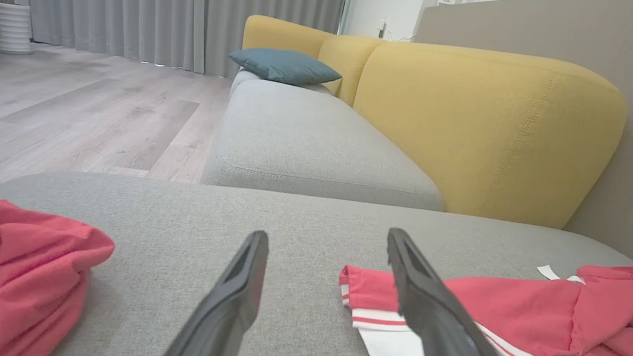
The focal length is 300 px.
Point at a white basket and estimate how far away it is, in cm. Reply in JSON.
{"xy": [15, 13], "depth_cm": 213.9}
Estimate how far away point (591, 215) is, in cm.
73.8
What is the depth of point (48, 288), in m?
0.169
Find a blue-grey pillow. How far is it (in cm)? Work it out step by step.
Location: (285, 66)
Edges: (228, 55), (341, 77)
Size in the image = √((341 − 228)² + (77 − 55)²) = 115 px
Actual size ≈ 65.0 cm
Distance from the camera = focal length × actual size ÷ size in the image = 300 × 65.0 ÷ 115 = 169.6 cm
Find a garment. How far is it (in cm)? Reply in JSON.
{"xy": [12, 256], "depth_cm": 17.1}
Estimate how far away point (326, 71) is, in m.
1.690
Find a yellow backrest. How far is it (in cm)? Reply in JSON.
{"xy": [503, 120], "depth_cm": 65.0}
